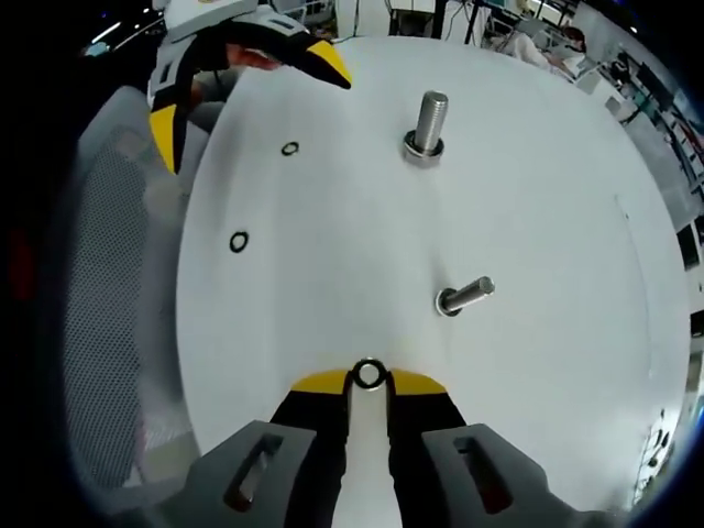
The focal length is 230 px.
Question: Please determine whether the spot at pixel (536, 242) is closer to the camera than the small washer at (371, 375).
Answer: Nope

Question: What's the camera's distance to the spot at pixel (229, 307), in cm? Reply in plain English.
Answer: From the lens, the spot at pixel (229, 307) is about 15.3 cm away.

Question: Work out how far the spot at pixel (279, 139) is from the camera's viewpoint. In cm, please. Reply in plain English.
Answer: The spot at pixel (279, 139) sits 19.9 cm from the camera.

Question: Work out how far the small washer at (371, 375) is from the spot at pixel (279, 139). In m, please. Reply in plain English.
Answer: Taking depth into account, the small washer at (371, 375) and the spot at pixel (279, 139) are 0.224 m apart.

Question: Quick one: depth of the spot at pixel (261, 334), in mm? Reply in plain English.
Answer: Relative to the camera, the spot at pixel (261, 334) sits at a depth of 147 mm.

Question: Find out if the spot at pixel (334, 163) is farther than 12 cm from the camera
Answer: Yep

